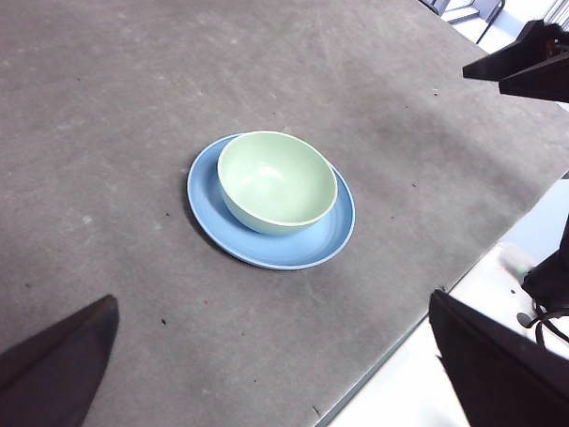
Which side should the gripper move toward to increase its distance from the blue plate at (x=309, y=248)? left
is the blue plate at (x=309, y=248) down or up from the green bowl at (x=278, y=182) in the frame down
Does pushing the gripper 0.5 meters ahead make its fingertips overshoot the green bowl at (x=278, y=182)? yep
